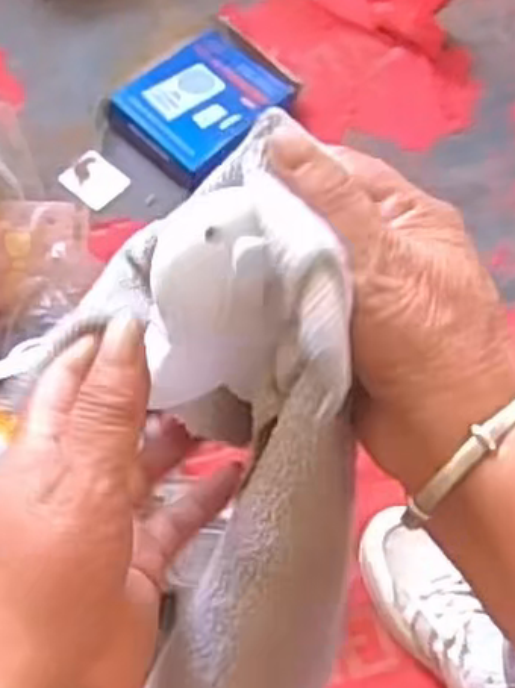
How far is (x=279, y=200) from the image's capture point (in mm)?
323

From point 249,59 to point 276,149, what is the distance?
70.9cm

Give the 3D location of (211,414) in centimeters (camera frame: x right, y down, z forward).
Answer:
(-1.8, 2.7, 38.2)

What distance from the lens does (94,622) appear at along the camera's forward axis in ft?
0.987

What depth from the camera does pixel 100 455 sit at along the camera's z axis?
0.305 metres

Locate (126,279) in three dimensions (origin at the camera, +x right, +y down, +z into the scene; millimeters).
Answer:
(-49, -23, 382)

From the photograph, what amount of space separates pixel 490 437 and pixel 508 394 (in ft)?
0.050

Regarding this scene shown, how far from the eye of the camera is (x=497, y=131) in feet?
3.437

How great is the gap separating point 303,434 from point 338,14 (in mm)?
822

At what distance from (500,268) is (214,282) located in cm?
70.4

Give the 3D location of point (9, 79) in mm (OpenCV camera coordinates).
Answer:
(-246, -260, 1028)

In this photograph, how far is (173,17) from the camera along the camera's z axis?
1065 mm

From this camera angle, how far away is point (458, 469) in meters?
0.315

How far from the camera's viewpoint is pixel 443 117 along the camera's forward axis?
3.366ft

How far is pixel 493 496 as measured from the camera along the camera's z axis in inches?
12.21

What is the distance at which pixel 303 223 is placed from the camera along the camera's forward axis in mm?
318

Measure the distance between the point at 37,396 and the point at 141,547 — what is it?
0.212 ft
